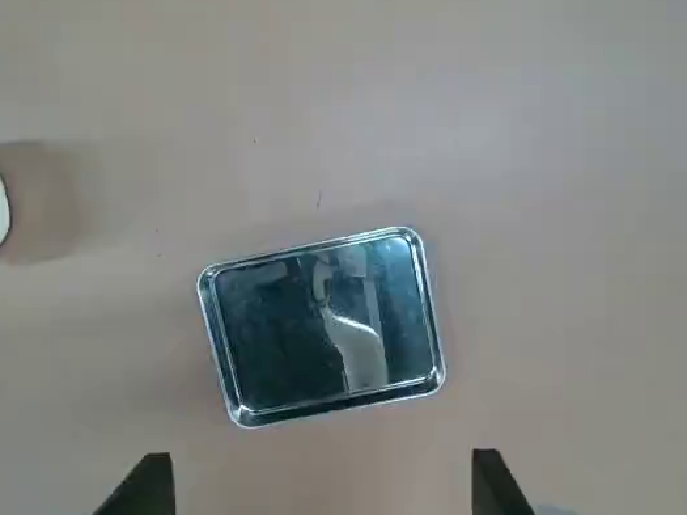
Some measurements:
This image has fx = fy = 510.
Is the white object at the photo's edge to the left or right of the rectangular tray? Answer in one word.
left
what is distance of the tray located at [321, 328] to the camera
About 59.9 cm
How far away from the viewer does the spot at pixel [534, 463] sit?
About 61.8 cm
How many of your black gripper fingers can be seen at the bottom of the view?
two
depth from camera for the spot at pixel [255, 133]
About 58.8 cm
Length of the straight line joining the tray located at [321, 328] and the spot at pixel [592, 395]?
About 34.3 cm
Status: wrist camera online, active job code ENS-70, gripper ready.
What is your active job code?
ENS-70
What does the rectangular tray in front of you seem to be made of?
shiny metal
